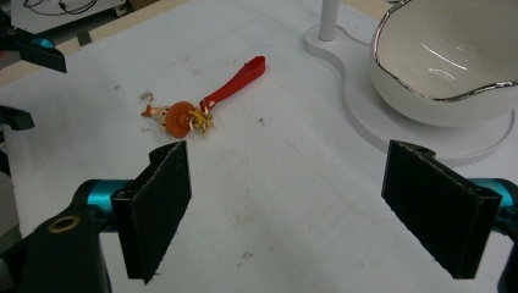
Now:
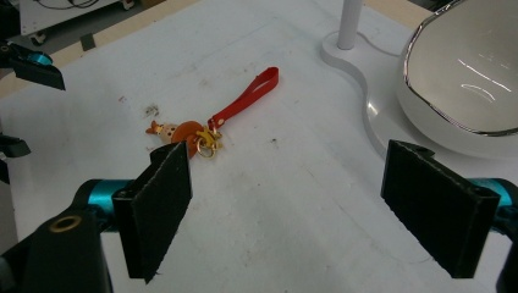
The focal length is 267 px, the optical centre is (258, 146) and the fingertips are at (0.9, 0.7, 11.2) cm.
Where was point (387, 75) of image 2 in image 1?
[363, 61]
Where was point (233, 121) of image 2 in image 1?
[223, 103]
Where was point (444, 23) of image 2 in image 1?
[408, 11]
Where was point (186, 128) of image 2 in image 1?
[179, 108]
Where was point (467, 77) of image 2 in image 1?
[430, 60]
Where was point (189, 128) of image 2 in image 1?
[182, 108]
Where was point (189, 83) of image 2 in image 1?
[182, 72]
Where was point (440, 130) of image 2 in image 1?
[406, 100]
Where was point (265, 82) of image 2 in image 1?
[253, 69]
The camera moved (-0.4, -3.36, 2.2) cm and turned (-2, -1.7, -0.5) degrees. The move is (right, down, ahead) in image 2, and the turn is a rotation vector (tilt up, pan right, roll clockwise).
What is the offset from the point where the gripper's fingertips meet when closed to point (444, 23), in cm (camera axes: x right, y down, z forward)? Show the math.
In image 1: (408, 11)
Lens distortion: small
Corrected for the turn = (408, 11) rotated by (2, 1.7, 0.5) degrees = (423, -2)
Shift in y = -2 − 23 = -25 px
Pixels from centre = -2 − 146 = -148 px
Depth = (focal length × move down − pixels from centre × move ahead) / shift = (267 × (-3.36) − (-148) × 2.2) / (-25) = (-897.12 − (-325.6)) / (-25) = -571.52 / (-25) = 22.9 cm
Right of the camera ≈ 16.1 cm
Down from the camera ≈ -10.6 cm
From the fingertips = (right, down, depth) − fingertips = (16.1, -10.6, 22.9) − (0.9, 0.7, 11.2) = (15.2, -11.3, 11.7) cm
Between the fingers? no
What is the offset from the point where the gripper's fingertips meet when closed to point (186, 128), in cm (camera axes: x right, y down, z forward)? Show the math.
In image 1: (179, 108)
Lens distortion: small
Corrected for the turn = (179, 108) rotated by (2, 1.7, 0.5) degrees = (187, 98)
Shift in y = 98 − 128 = -30 px
Pixels from centre = 98 − 146 = -48 px
Depth = (focal length × move down − pixels from centre × move ahead) / shift = (267 × (-3.36) − (-48) × 2.2) / (-30) = (-897.12 − (-105.6)) / (-30) = -791.52 / (-30) = 26.4 cm
Right of the camera = (x − centre x) × depth / focal length = (186 − 258) × 26.4 / 267 = -7.1 cm
Down from the camera = (y − centre y) × depth / focal length = (128 − 146) × 26.4 / 267 = -1.8 cm
From the fingertips = (right, down, depth) − fingertips = (-7.1, -1.8, 26.4) − (0.9, 0.7, 11.2) = (-8.0, -2.5, 15.2) cm
Between the fingers? no
